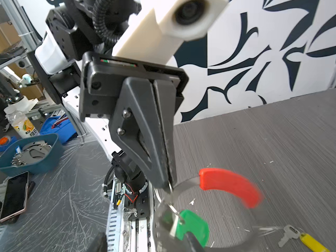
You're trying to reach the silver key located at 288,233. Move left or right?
right
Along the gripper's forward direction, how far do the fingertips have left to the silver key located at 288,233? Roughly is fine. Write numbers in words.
eighteen centimetres
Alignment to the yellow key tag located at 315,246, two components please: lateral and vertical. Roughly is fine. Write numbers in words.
thirty-three centimetres to the right / twenty-three centimetres down
